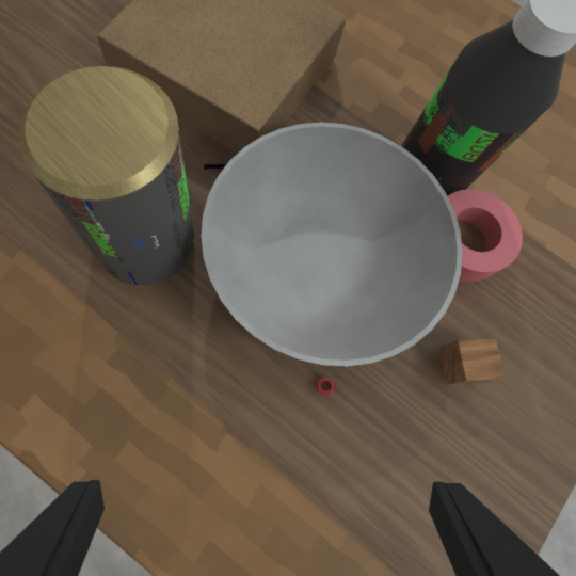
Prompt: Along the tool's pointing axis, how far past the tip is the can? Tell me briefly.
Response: 111 mm or so.

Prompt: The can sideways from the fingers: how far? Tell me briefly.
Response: Something like 60 mm left.

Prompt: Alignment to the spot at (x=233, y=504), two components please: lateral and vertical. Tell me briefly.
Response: Roughly 16 mm left and 134 mm down.

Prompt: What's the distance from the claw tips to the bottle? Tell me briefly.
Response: I estimate 232 mm.

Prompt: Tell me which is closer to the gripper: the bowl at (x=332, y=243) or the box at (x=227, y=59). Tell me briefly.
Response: Go with the bowl.

